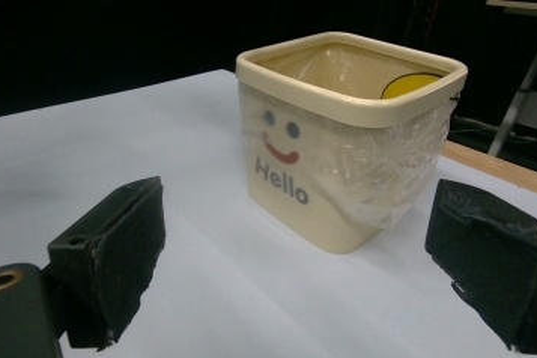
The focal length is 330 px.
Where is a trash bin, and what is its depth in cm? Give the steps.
Pixel: (295, 206)
Edge pixels: (242, 118), (434, 166)
Size in pixels = sqrt((434 - 242)^2 + (166 - 118)^2) = 198 px
True size: about 17.4 cm
Distance = focal length * true size / size in pixels = 330 * 17.4 / 198 = 29.0 cm
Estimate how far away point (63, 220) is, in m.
0.33
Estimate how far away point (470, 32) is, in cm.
170.2
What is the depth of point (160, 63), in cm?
91.6
